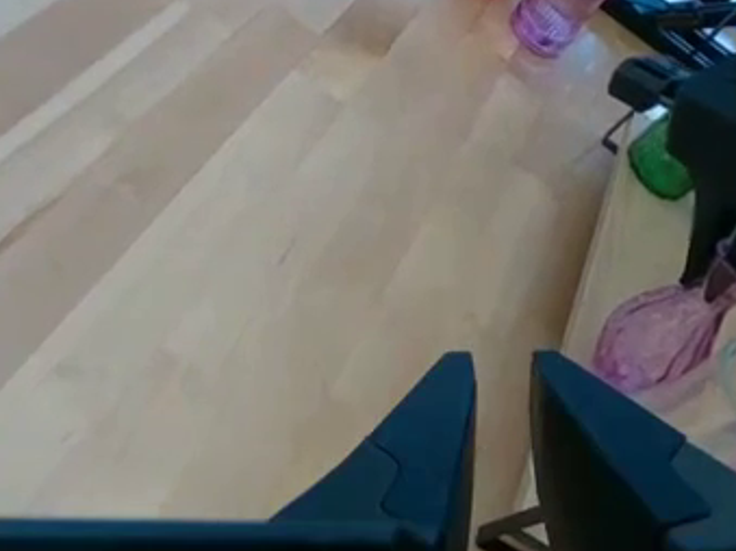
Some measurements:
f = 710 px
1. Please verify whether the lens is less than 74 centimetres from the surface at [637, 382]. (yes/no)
Yes
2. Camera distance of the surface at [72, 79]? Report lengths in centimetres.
Roughly 45 centimetres
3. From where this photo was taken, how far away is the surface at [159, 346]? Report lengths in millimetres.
Roughly 396 millimetres
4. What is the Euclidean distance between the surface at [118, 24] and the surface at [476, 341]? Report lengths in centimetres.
Roughly 32 centimetres
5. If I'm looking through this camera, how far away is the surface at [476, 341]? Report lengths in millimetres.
Roughly 480 millimetres
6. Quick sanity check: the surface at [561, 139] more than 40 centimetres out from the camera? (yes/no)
Yes
